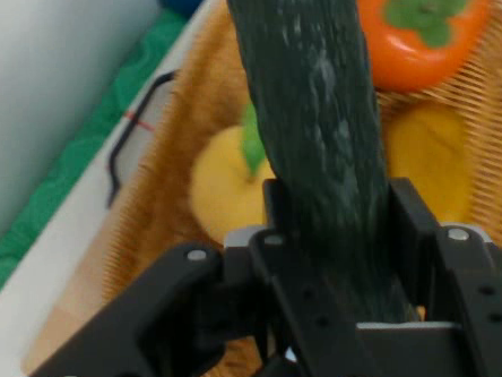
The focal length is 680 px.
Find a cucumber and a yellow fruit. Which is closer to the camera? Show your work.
Cucumber: at (302, 84), depth ≈ 16.7 cm
Yellow fruit: at (226, 180), depth ≈ 37.6 cm
Compare the depths: 16.7 < 37.6
Answer: cucumber
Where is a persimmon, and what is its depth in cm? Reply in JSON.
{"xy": [424, 15], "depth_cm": 40.3}
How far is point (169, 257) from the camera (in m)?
0.143
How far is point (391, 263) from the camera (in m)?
0.178
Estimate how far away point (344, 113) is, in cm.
16.9
